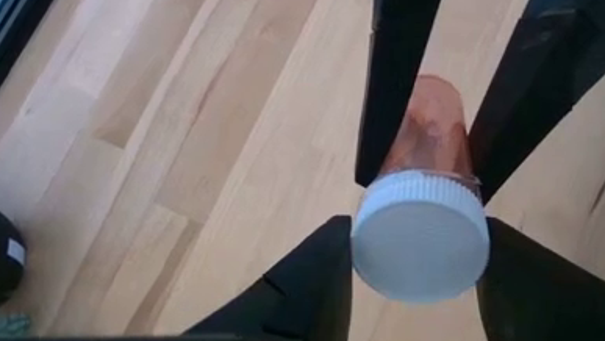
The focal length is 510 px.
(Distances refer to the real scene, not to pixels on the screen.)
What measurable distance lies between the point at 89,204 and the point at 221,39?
163mm

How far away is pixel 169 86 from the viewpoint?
41.8cm

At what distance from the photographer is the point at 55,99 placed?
452mm

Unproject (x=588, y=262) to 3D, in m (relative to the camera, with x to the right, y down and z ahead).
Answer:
(0.172, 0.055, 0.286)

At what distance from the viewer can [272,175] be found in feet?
1.21

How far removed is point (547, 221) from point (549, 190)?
20 millimetres

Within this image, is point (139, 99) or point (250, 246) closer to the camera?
point (250, 246)

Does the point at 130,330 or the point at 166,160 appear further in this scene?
the point at 166,160

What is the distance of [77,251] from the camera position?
40.5 cm

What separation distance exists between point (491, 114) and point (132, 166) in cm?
34.2

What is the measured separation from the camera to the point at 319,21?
38.9 cm

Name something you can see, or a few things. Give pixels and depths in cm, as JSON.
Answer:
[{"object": "white cap", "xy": [419, 236], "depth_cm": 9.3}]

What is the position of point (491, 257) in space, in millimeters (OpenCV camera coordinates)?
(35, 16, 89)

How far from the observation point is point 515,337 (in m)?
0.08

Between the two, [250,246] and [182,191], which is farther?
[182,191]

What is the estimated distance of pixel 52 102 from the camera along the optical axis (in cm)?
45.2

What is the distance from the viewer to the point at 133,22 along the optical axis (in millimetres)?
447

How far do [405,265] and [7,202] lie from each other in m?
0.43
